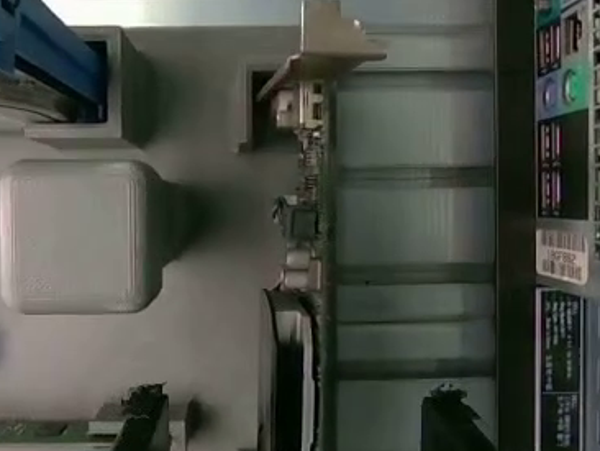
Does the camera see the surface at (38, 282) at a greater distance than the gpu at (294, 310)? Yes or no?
no
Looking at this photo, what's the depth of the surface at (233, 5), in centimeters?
25.9 centimeters
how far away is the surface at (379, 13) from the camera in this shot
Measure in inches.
10.3 inches
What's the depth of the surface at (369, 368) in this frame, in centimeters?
27.0 centimeters
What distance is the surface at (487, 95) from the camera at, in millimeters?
267 millimeters
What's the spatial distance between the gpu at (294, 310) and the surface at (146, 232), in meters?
0.079 meters
